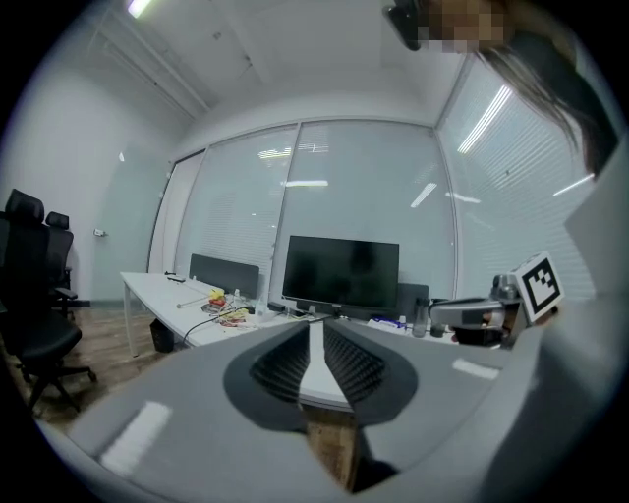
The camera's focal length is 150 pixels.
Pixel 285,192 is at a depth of 1066 mm.
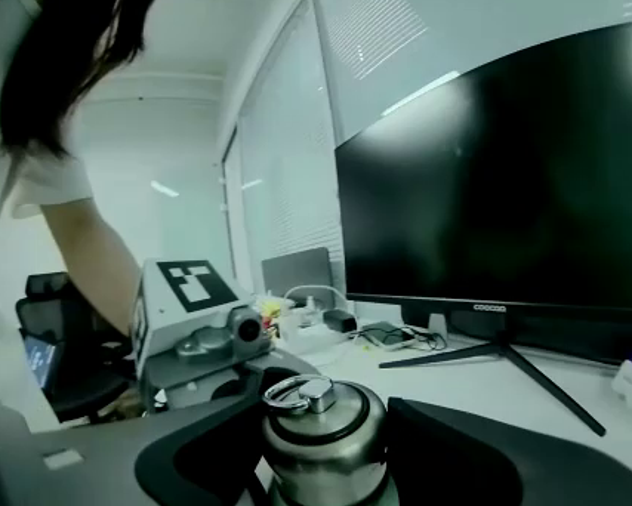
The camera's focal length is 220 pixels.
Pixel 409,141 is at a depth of 351 mm.
